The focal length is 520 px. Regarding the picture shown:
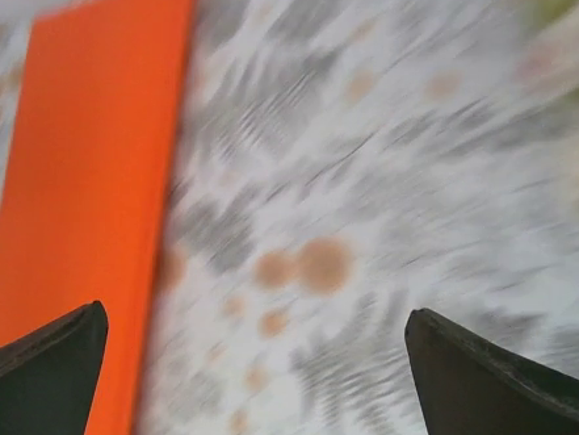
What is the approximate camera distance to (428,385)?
0.423 ft

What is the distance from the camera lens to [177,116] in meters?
0.464

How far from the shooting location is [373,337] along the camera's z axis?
13.09 inches

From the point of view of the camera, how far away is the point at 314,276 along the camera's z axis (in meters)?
0.363

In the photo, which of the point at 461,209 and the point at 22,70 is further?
the point at 22,70

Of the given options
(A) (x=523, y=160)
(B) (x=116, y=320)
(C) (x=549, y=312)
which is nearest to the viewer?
(C) (x=549, y=312)

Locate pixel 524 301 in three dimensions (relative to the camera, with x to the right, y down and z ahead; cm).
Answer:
(13.2, 4.8, 29.5)

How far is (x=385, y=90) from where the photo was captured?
0.368 metres

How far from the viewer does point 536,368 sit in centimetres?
9.8

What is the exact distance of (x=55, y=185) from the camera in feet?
1.755

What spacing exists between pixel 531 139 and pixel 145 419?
350 millimetres

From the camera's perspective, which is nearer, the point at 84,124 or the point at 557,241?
the point at 557,241

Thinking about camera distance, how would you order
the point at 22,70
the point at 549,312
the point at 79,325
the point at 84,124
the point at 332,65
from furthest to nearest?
the point at 22,70, the point at 84,124, the point at 332,65, the point at 549,312, the point at 79,325

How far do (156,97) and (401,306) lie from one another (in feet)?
0.983

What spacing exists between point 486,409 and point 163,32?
47.9 centimetres

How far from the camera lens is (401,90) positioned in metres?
0.362

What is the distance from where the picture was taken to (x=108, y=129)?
0.509 m

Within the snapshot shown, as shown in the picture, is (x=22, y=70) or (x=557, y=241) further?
(x=22, y=70)

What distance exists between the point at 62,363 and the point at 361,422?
253 mm

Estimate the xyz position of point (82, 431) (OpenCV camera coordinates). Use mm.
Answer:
(-53, 54, 125)

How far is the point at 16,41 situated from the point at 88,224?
30.4 cm

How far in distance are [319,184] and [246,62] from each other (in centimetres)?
13.5

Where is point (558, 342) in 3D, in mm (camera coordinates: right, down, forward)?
(145, 68, 282)
